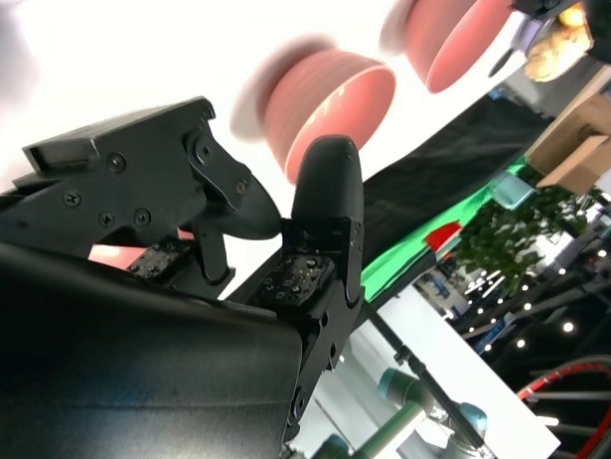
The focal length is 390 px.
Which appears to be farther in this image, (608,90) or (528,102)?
(608,90)

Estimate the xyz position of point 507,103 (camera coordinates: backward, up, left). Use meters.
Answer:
(-1.051, 0.342, -0.549)

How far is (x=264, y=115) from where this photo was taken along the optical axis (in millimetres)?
331

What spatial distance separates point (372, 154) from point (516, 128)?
0.663 meters

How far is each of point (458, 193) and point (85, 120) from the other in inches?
37.39

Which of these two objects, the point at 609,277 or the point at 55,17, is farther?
the point at 609,277

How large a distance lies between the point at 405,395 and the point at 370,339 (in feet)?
1.928

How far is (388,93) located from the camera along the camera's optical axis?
0.346m

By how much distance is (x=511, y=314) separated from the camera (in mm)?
4884

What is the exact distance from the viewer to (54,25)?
172 millimetres

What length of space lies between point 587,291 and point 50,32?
546.6 centimetres

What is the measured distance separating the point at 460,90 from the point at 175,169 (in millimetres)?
697

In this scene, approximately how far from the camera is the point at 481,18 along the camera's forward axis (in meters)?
0.379

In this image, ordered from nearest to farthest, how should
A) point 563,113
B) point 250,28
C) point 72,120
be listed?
1. point 72,120
2. point 250,28
3. point 563,113

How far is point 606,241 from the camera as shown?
13.984ft

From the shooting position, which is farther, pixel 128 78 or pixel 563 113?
pixel 563 113

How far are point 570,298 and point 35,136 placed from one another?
5.458 m

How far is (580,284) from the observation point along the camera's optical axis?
14.588 ft

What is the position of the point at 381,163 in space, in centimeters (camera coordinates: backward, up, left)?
(-67.1, 11.3, -12.9)

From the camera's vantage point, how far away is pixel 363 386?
6.203ft

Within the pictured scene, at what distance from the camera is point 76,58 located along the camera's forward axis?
0.188 m

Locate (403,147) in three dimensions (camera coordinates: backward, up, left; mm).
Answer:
(-696, 146, -175)

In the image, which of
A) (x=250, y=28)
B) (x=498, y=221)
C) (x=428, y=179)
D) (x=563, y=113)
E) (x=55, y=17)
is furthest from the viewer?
(x=498, y=221)
